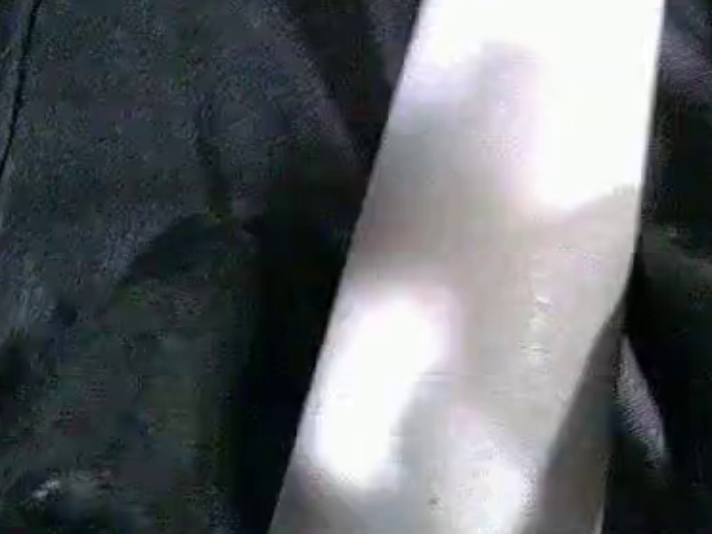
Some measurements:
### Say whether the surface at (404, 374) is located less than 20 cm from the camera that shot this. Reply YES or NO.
YES.

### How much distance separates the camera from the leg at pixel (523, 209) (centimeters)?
10.0

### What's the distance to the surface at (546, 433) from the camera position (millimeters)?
95

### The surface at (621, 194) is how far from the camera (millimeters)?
101

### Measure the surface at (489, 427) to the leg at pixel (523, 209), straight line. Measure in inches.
1.1

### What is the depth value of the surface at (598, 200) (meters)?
0.100

